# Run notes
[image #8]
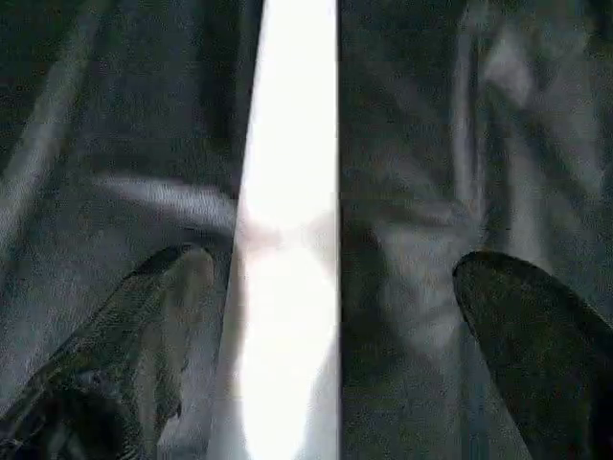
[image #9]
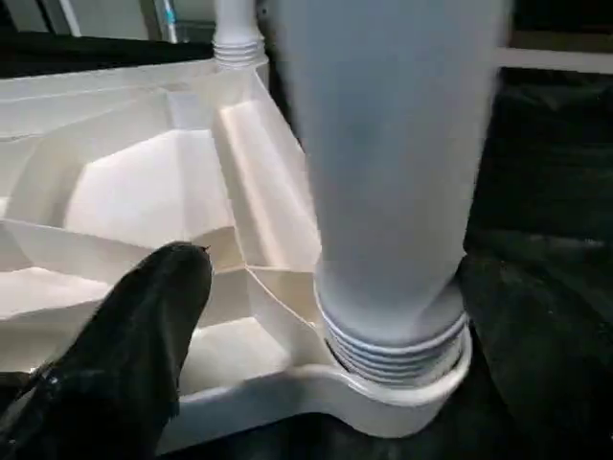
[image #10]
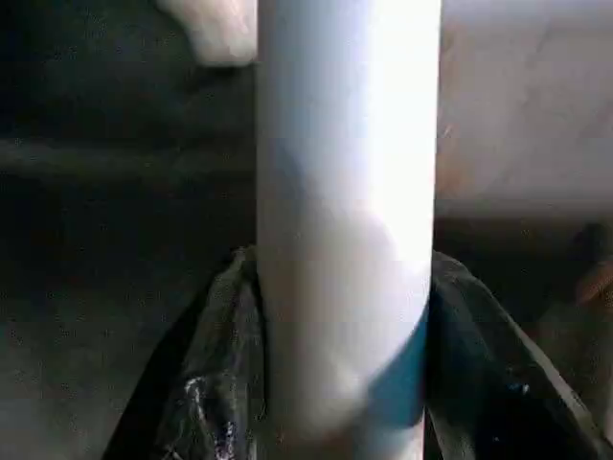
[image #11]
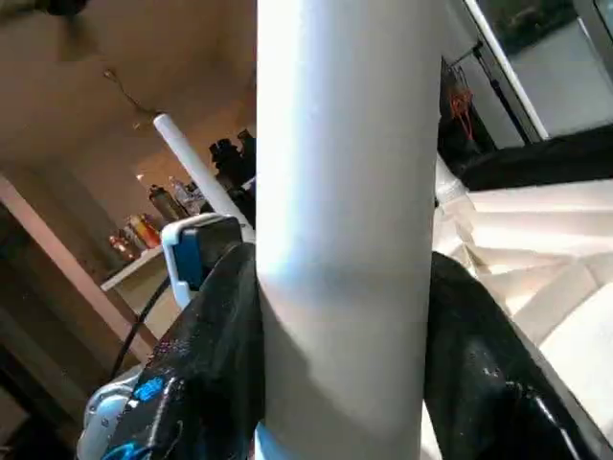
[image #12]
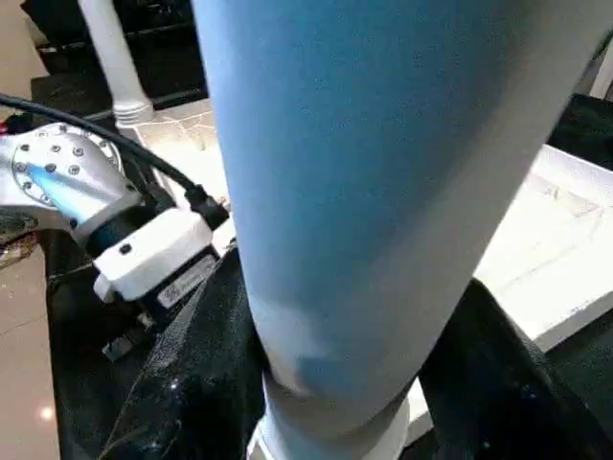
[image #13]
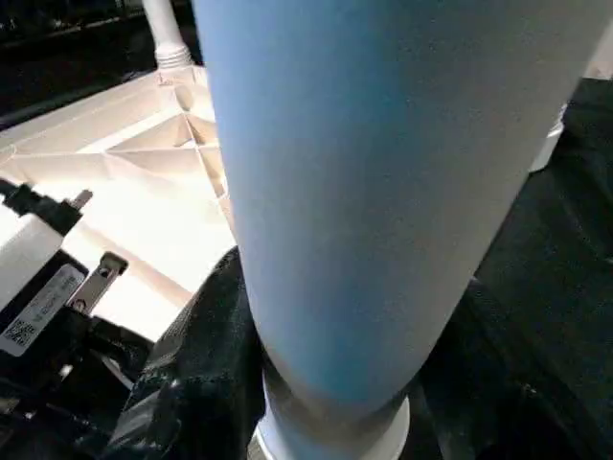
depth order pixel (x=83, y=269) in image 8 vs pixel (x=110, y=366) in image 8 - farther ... pixel (x=83, y=269) in image 8
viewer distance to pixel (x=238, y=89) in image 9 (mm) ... 346
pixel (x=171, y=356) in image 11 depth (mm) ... 62
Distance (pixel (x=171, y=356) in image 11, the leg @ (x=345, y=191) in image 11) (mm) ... 42
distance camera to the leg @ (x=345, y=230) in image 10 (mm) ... 77
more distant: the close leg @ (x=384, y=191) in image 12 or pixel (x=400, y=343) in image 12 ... pixel (x=400, y=343) in image 12
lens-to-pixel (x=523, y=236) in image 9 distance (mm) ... 231
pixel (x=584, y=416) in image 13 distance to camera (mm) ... 60
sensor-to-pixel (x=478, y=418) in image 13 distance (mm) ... 70
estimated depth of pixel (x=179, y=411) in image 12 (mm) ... 56
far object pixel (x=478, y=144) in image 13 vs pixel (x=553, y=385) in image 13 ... pixel (x=553, y=385) in image 13
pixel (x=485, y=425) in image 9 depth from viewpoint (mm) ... 146
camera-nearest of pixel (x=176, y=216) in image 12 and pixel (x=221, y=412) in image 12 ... pixel (x=221, y=412) in image 12
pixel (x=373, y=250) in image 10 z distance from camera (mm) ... 78
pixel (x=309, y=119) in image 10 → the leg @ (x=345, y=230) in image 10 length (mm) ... 23
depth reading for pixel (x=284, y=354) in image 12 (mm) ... 75
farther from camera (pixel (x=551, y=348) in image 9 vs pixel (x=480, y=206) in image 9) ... pixel (x=480, y=206) in image 9
